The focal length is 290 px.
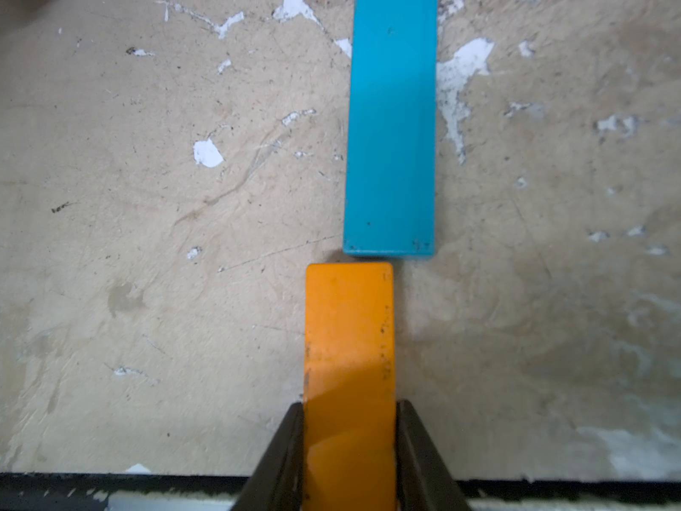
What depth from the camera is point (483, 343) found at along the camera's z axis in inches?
3.68

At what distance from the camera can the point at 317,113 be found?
0.393 ft

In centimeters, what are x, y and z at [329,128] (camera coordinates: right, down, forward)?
(-0.4, -4.8, 11.7)

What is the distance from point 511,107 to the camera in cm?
9.9

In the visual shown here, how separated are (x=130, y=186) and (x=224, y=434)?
0.12 meters

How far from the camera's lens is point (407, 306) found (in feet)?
0.33

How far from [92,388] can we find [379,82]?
0.18m

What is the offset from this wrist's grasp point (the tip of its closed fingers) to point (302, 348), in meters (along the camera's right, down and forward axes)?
(-0.017, -0.018, 0.015)

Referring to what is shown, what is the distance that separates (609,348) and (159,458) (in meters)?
0.17

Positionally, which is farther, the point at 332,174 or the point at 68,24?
the point at 68,24

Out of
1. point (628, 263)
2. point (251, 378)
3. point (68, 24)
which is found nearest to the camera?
point (628, 263)

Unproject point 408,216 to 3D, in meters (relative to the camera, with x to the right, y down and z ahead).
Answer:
(0.022, -0.011, 0.091)

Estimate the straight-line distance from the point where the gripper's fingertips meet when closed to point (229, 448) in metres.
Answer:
0.06

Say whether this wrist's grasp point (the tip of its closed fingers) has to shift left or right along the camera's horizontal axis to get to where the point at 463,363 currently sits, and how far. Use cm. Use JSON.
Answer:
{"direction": "right", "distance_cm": 3.8}

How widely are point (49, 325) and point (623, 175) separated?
0.25 meters

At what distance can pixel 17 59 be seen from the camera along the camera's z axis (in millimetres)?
181

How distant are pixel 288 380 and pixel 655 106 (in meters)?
0.15

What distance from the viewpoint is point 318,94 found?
0.12 metres

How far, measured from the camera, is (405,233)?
90 mm

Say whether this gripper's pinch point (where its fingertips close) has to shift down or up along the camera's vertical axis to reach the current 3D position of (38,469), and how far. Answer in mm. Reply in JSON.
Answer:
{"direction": "down", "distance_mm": 45}

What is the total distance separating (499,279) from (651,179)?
0.05 m

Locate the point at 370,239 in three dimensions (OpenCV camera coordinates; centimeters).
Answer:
(1.0, -0.5, 9.3)

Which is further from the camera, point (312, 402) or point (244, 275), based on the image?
point (244, 275)

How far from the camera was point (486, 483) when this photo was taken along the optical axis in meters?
0.09

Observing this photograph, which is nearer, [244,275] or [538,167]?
[538,167]

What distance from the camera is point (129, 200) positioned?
143 mm

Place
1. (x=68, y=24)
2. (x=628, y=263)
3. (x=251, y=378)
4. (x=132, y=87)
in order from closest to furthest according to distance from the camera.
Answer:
1. (x=628, y=263)
2. (x=251, y=378)
3. (x=132, y=87)
4. (x=68, y=24)
